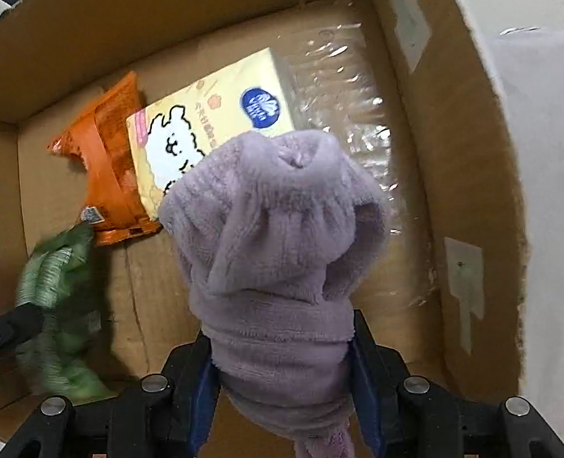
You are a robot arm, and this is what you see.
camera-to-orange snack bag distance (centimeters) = 18.8
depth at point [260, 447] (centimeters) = 14.4
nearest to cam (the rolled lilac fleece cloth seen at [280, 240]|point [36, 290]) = rolled lilac fleece cloth seen at [280, 240]
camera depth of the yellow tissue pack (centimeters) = 16.2
